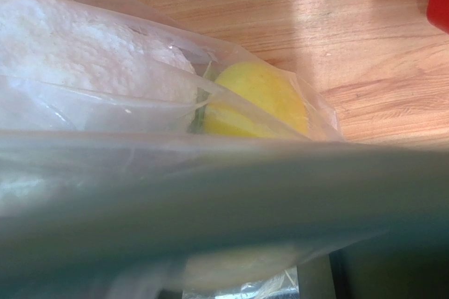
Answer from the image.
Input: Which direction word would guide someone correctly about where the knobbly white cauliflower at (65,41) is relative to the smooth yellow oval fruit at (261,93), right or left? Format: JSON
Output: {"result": "left"}
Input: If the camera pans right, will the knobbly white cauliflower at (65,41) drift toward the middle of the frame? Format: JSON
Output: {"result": "no"}
